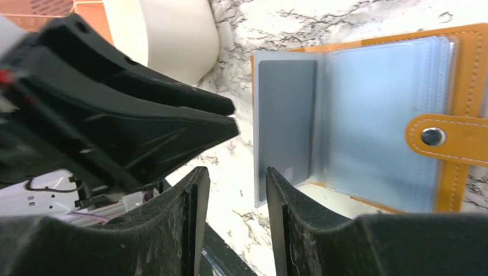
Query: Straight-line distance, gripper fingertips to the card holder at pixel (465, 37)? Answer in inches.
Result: 5.1 inches from the fingertips.
